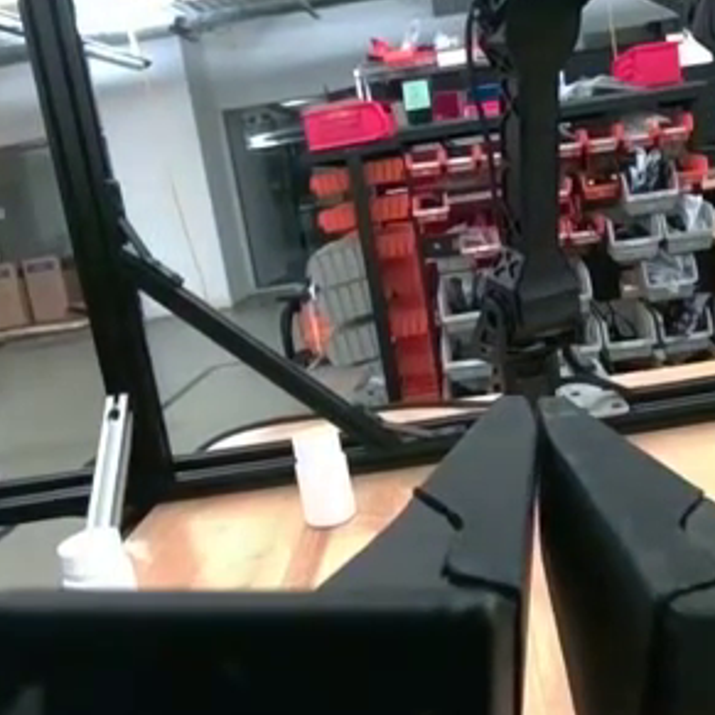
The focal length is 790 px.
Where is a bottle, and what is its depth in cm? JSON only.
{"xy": [325, 482], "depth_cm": 61.8}
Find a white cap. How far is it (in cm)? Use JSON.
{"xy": [94, 561], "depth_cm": 48.1}
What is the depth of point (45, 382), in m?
4.14
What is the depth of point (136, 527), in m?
0.69
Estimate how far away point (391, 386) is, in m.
2.83
